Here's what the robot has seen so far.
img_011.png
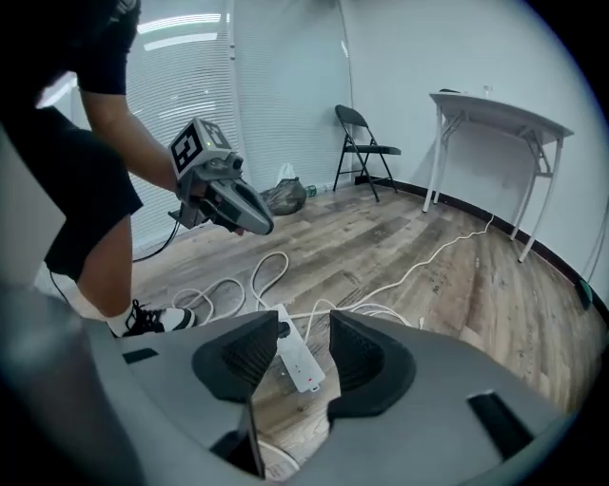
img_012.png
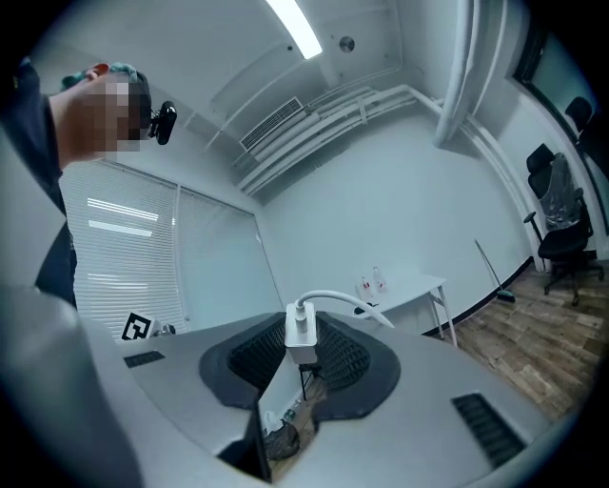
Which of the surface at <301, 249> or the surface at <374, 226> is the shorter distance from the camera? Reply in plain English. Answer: When the surface at <301, 249> and the surface at <374, 226> are compared by distance to the camera, the closer is the surface at <374, 226>.
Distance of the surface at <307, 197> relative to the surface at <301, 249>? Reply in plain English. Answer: The estimated distance from the surface at <307, 197> to the surface at <301, 249> is 772 mm.
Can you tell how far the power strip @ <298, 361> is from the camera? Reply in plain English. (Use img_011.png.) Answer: The camera sees the power strip @ <298, 361> at a depth of 238 mm.
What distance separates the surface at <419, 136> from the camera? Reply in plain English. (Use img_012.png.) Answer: The scene depth at the surface at <419, 136> is 1414 mm.
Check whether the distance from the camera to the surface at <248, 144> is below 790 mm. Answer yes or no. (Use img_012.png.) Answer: no
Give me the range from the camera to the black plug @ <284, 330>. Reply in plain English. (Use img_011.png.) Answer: The estimated depth of the black plug @ <284, 330> from the camera is 268 mm.
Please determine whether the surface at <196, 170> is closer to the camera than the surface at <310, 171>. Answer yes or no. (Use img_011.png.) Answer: yes
